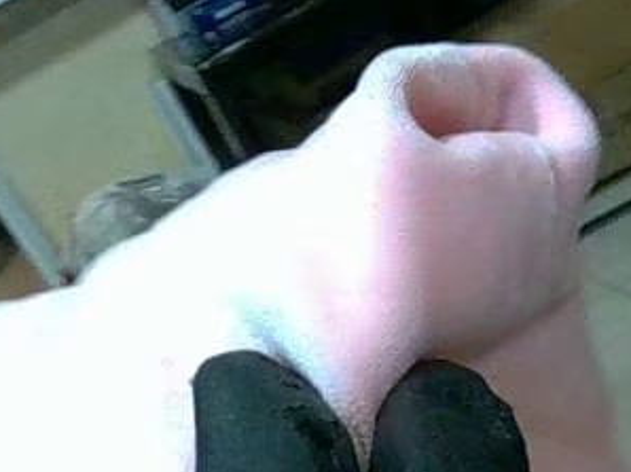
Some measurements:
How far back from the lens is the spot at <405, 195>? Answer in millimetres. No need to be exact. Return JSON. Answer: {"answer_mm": 94}
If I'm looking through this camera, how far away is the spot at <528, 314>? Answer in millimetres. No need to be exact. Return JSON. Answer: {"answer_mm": 109}
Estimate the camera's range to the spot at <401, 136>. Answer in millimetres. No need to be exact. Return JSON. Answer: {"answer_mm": 96}
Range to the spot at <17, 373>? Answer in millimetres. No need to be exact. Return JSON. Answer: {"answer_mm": 124}
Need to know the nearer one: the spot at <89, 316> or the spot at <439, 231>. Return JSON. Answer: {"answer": "spot at <439, 231>"}
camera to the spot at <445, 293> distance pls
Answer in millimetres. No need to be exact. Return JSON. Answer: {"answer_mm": 96}
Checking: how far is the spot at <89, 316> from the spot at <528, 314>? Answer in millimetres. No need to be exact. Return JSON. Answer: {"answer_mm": 59}
